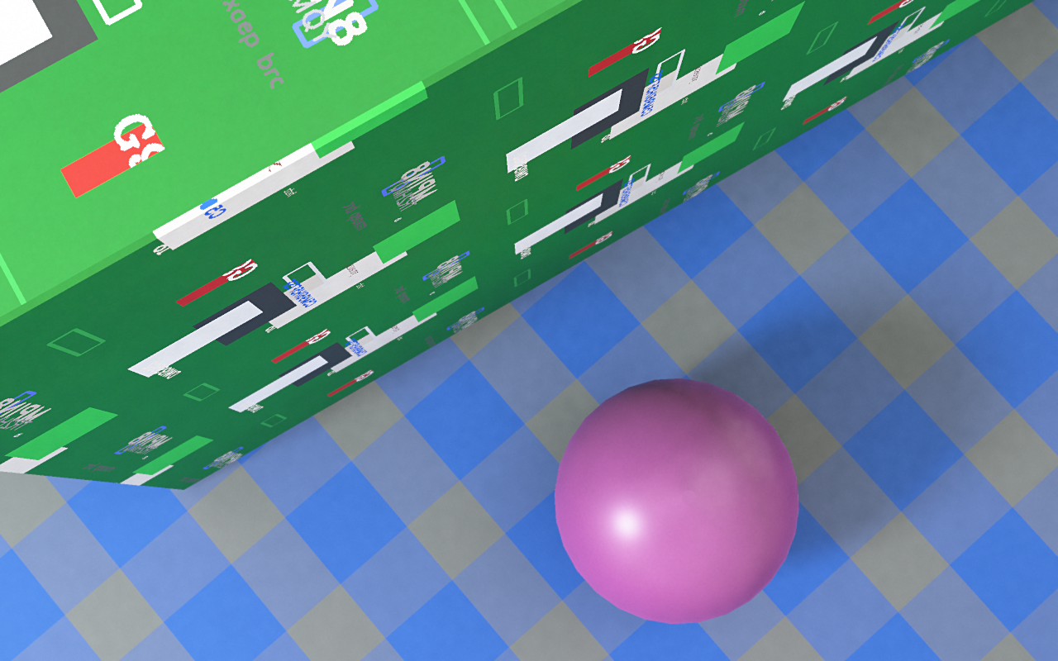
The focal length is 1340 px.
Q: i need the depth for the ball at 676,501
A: It's 286 mm away.
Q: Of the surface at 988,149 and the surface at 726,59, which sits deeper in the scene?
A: My answer is the surface at 988,149.
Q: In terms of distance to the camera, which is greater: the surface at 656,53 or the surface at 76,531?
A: The farther one is the surface at 76,531.
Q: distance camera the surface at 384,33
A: Depth: 167 mm.
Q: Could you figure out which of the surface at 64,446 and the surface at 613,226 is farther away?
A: The surface at 613,226, I'd say.
